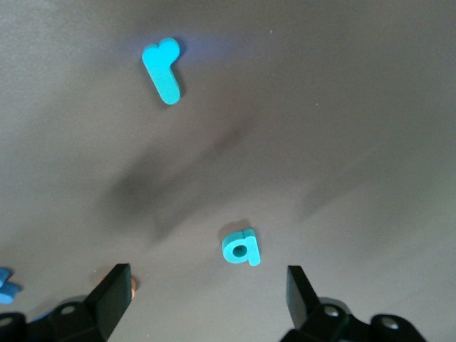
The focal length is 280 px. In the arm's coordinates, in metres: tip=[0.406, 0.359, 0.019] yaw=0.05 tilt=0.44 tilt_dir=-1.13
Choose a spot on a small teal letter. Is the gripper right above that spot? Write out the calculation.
Small teal letter: pixel (239, 245)
Going straight down, the gripper lands at: (205, 239)
Offset right in the picture ≈ 0.024 m
Offset up in the picture ≈ -0.009 m
Picture right, in the arm's axes = (cos(yaw), sin(yaw)) = (cos(0.05), sin(0.05)) = (0.999, 0.050)
Picture up, in the arm's axes = (-sin(yaw), cos(yaw)) = (-0.050, 0.999)
Move = offset right × picture right + offset up × picture up = 0.024 × (0.999, 0.050) + (-0.009) × (-0.050, 0.999) = (0.024, -0.008) m
Target = tip + move = (0.406, 0.359) + (0.024, -0.008) = (0.430, 0.351) m
Distance to move = √(0.024² + (-0.008)²) = 0.025 m
Lined up (within 0.02 m)? 0.025 ≥ 0.02, so no
